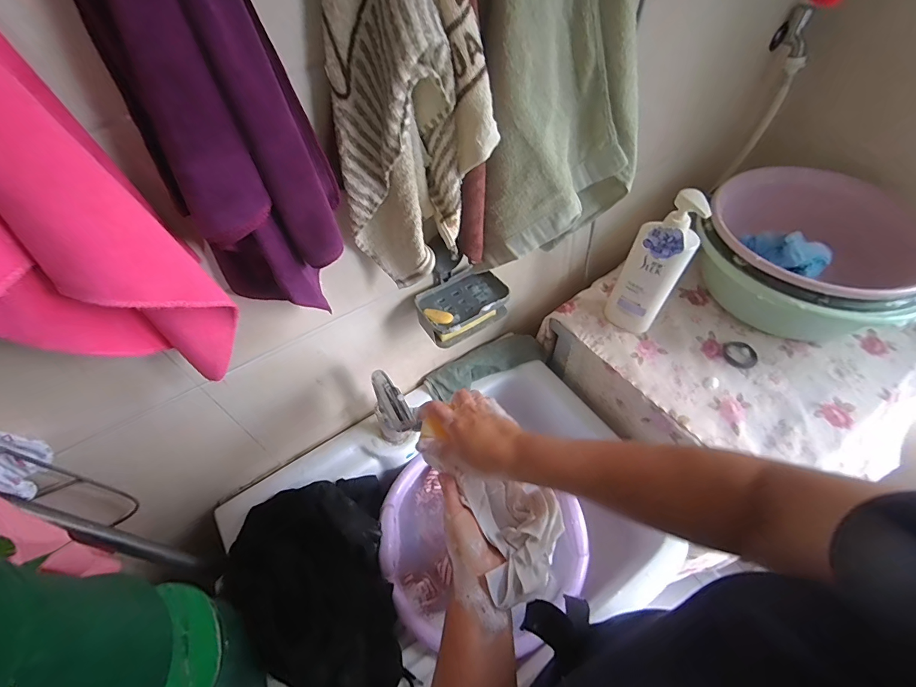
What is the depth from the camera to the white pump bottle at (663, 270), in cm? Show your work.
Opposite edges: (698, 189), (617, 326)
Actual size across the line of sight ≈ 26.2 cm
Size in pixels = √((698 − 617)² + (326 − 189)²) = 159 px
Focal length ≈ 410 px
Distance = focal length × actual size ÷ size in pixels = 410 × 26.2 ÷ 159 = 67.6 cm
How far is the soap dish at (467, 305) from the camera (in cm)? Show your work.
Opposite edges: (422, 327), (504, 283)
Actual size across the line of sight ≈ 14.7 cm
Size in pixels = √((504 − 422)² + (327 − 283)²) = 93 px
Distance = focal length × actual size ÷ size in pixels = 410 × 14.7 ÷ 93 = 64.8 cm
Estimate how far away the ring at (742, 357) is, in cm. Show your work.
Opposite edges: (722, 355), (757, 355)
Actual size across the line of sight ≈ 6.4 cm
Size in pixels = 757 − 722 = 35 px
Distance = focal length × actual size ÷ size in pixels = 410 × 6.4 ÷ 35 = 75.0 cm
